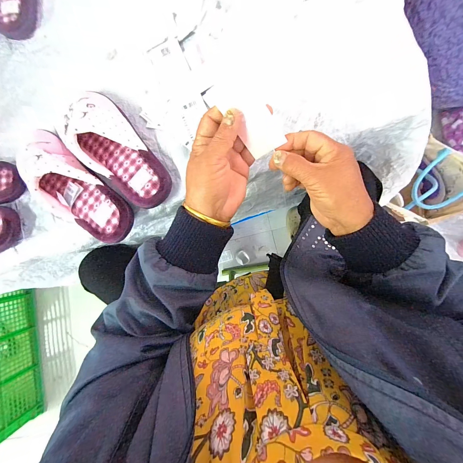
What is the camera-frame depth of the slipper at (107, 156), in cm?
36.7
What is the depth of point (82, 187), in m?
0.340
